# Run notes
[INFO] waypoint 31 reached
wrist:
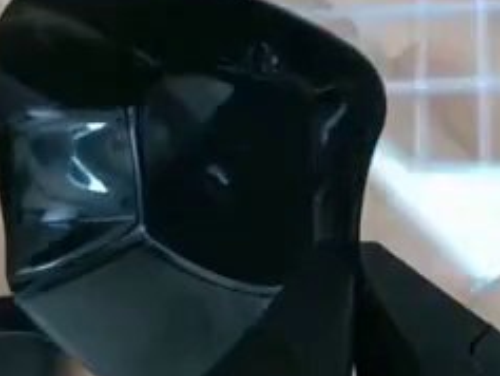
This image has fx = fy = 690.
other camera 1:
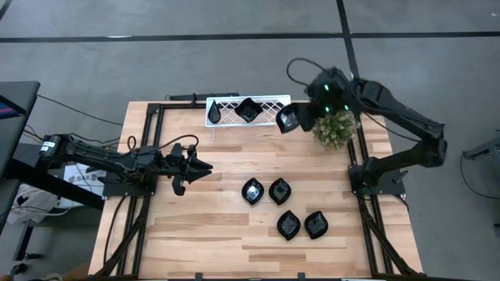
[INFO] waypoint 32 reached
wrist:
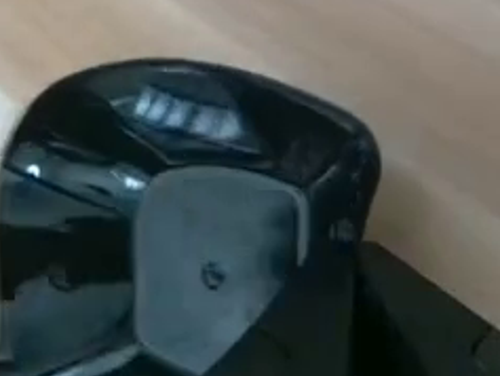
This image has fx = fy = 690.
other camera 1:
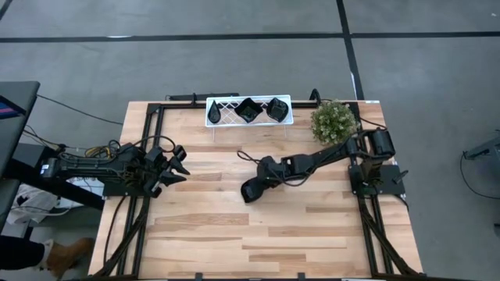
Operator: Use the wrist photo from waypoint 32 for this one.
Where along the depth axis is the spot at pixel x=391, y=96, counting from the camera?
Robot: Close to 0.135 m.
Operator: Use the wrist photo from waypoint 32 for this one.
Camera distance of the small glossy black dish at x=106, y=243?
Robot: Roughly 0.121 m.
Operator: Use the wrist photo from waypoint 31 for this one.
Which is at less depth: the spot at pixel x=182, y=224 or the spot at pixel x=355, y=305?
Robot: The spot at pixel x=355, y=305 is closer to the camera.
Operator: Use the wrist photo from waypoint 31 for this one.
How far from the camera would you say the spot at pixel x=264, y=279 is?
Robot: Maybe 0.123 m.
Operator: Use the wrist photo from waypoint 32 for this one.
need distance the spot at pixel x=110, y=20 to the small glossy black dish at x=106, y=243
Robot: They're about 0.071 m apart.
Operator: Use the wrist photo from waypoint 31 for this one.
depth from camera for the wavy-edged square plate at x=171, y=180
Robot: About 0.129 m.
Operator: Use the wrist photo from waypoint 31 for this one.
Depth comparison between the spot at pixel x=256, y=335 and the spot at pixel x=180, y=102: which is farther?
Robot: The farther one is the spot at pixel x=180, y=102.
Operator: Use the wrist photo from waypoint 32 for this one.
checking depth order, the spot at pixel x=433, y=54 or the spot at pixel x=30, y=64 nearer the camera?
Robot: The spot at pixel x=433, y=54 is the nearer one.
